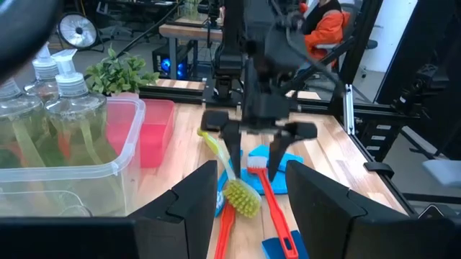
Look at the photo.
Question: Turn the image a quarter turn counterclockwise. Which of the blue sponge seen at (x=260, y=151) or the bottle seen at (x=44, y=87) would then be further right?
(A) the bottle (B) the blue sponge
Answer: (B) the blue sponge

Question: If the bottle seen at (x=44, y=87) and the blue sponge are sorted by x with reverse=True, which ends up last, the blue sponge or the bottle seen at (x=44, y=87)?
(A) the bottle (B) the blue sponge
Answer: (A) the bottle

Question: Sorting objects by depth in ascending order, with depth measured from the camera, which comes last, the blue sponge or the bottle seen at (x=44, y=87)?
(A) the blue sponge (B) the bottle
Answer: (A) the blue sponge

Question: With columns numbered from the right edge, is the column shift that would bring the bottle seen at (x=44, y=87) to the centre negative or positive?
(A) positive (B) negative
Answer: (B) negative

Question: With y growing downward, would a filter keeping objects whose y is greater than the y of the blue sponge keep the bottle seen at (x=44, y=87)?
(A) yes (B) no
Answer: (B) no

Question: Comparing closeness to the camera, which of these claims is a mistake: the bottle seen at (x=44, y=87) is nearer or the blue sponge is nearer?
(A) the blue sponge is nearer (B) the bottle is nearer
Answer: (A) the blue sponge is nearer

